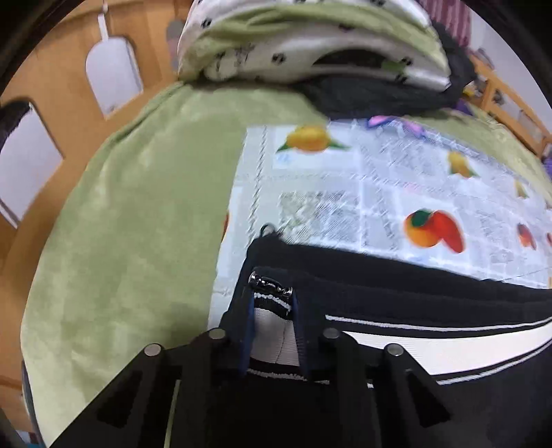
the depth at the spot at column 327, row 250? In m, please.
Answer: 0.142
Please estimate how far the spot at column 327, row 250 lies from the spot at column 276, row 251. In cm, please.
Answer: 3.5
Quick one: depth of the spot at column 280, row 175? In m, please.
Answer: 0.199
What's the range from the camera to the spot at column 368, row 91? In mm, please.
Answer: 278
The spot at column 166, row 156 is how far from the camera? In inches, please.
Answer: 9.6
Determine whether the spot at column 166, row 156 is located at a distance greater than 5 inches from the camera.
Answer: yes
